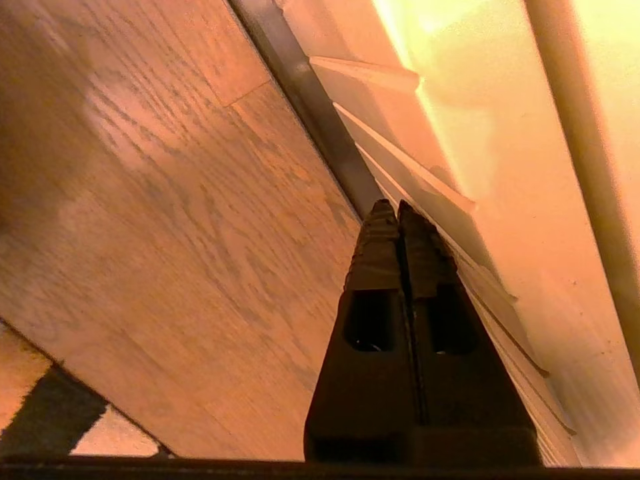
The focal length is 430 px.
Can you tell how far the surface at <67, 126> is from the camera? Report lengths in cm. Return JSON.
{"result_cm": 46.5}
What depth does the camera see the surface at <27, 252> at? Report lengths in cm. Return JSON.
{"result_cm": 51.9}
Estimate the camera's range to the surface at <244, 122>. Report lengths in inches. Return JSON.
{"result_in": 19.1}
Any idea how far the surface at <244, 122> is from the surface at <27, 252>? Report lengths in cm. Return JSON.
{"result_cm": 29.1}
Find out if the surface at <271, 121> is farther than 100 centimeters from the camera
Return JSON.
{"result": false}
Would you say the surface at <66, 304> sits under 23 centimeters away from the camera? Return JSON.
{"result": false}
